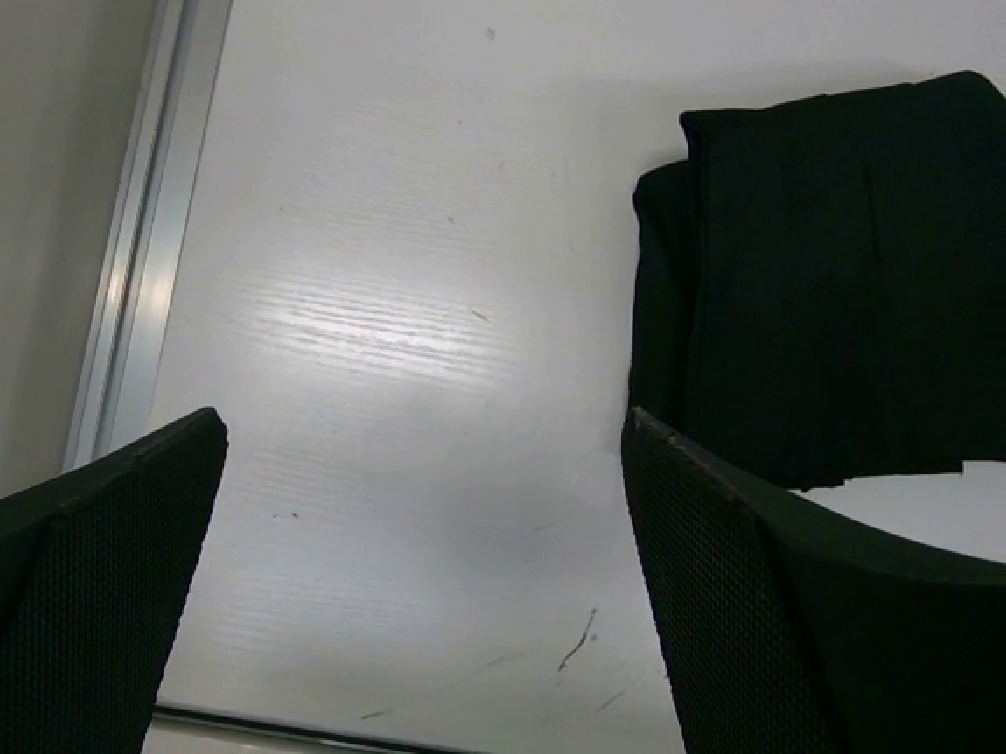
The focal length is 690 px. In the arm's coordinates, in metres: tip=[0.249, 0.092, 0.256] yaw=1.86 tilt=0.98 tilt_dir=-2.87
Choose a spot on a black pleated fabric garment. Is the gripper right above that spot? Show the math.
Black pleated fabric garment: pixel (821, 307)
Where the gripper would land: (421, 411)
Gap right in the image ≈ 0.218 m
Gap up in the image ≈ 0.060 m
Image right, in the arm's axes = (cos(yaw), sin(yaw)) = (cos(1.86), sin(1.86)) = (-0.285, 0.958)
Image up, in the arm's axes = (-sin(yaw), cos(yaw)) = (-0.958, -0.285)
Move = gap right × image right + gap up × image up = 0.218 × (-0.285, 0.958) + 0.060 × (-0.958, -0.285) = (-0.120, 0.192) m
Goal = tip + move = (0.249, 0.092) + (-0.120, 0.192) = (0.129, 0.284) m
Distance to move = √((-0.120)² + 0.192²) = 0.226 m
Lined up (within 0.02 m)? 0.226 ≥ 0.02, so no
